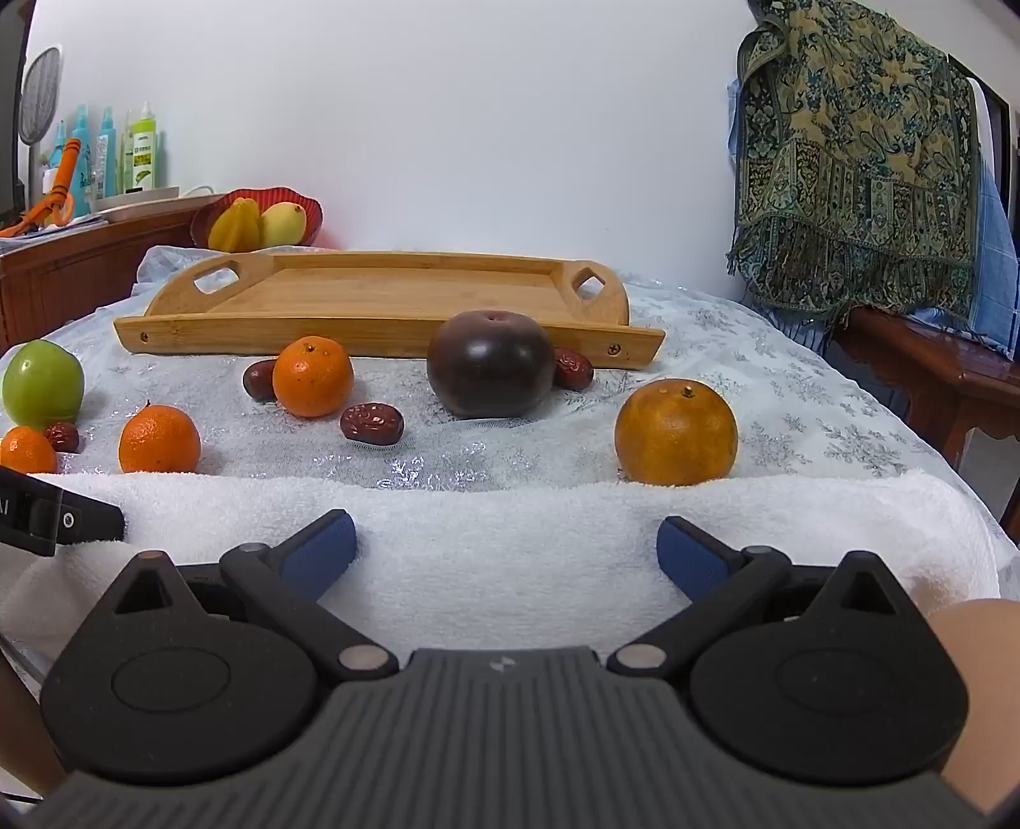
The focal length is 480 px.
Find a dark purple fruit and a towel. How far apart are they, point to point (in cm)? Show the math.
Dark purple fruit: at (490, 361), depth ≈ 21.7 cm
Towel: at (518, 568), depth ≈ 13.7 cm
Gap across the image ≈ 7.0 cm
Depth gap = 21.7 − 13.7 = 8.0 cm
Straight-line distance = √(gap across the image² + depth gap²) = √(7.0² + 8.0²) = 10.6 cm
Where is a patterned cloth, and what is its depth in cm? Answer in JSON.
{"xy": [859, 122], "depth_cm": 53.8}
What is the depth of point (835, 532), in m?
0.134
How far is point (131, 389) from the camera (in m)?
0.232
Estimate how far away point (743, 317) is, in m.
0.513
